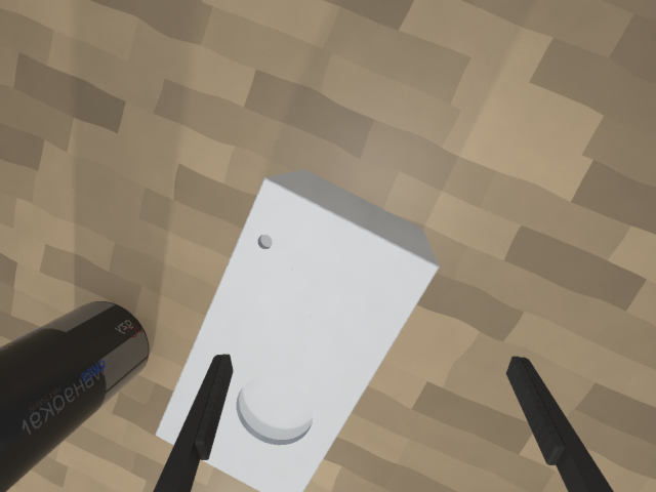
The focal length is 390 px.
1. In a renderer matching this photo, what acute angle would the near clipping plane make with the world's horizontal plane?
16°
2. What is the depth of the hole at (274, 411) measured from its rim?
3 mm
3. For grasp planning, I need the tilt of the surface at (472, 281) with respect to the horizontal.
0°
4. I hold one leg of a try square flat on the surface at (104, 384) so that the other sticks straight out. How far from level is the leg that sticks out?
0°
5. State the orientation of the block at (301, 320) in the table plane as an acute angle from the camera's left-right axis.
64°
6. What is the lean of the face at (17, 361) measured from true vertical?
0°
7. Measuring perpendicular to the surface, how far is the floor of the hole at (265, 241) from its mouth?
3 mm
